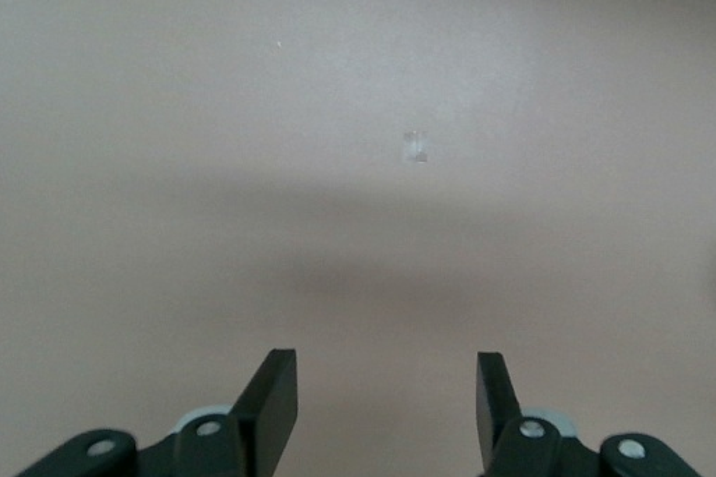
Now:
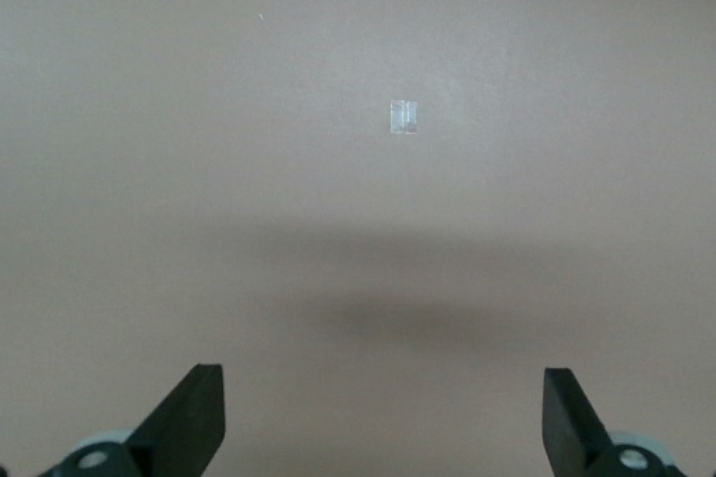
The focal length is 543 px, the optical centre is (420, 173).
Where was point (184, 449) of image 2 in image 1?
on the gripper
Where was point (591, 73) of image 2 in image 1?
[593, 110]
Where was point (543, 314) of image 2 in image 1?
[539, 334]
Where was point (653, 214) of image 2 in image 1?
[644, 243]
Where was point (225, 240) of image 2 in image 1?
[239, 260]
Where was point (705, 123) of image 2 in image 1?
[695, 160]
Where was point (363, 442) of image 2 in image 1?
[367, 450]
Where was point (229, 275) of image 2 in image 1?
[242, 293]
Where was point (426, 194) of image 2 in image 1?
[434, 220]
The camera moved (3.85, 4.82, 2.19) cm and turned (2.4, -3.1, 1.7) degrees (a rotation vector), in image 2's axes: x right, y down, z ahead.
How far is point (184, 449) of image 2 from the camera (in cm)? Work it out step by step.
Same point in image 1: it moves with the camera, so can't triangulate
Estimated depth ≈ 12.5 cm
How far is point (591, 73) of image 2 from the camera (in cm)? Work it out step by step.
Same point in image 1: (593, 110)
Lens distortion: small
Without the rotation = (593, 110) rotated by (-2.4, 3.1, -1.7) degrees = (623, 126)
Parallax in y = 126 - 73 = 53 px
Pixels from centre = 126 - 173 = -47 px
Depth = (focal length × move down - pixels from centre × move ahead) / parallax = (543 × 4.82 - (-47) × 2.19) / 53 = (2617.26 - (-102.93)) / 53 = 2720.19 / 53 = 51.3 cm
